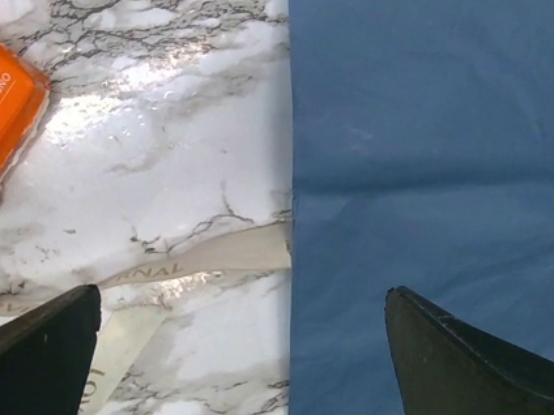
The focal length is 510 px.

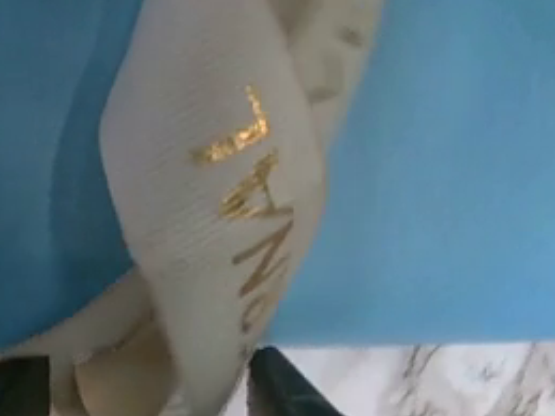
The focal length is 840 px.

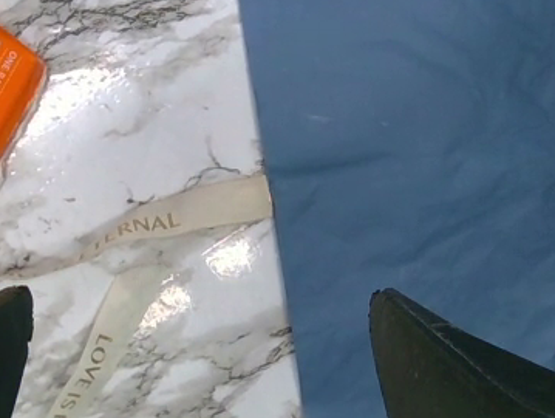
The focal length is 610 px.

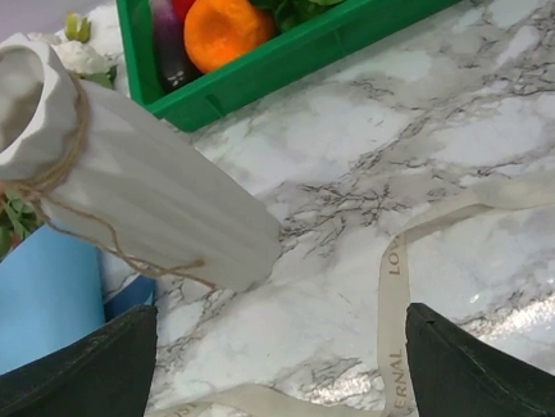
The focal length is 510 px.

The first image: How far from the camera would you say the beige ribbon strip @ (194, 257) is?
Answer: The depth is 10.8 inches.
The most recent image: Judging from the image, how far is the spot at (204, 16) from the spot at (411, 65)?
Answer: Straight line: 7.2 inches.
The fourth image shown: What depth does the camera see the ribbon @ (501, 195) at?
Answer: Approximately 14.3 inches.
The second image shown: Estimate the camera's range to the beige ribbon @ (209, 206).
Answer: Roughly 4.2 inches from the viewpoint.
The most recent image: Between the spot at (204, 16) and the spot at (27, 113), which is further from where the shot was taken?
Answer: The spot at (204, 16) is further away.
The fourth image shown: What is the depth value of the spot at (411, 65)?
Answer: That's 17.0 inches.
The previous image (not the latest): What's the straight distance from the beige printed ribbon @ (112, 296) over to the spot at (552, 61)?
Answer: Estimated: 11.8 inches.
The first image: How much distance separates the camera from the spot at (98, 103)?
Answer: Looks like 9.9 inches.
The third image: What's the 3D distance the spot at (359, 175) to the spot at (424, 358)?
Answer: They're about 10.2 inches apart.
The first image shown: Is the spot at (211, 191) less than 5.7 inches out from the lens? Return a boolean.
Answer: false
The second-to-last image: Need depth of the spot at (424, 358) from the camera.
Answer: It's 4.5 inches away.
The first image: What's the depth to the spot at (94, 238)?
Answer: It's roughly 10.5 inches from the lens.
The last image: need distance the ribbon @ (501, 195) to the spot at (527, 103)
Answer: 3.0 inches or so.
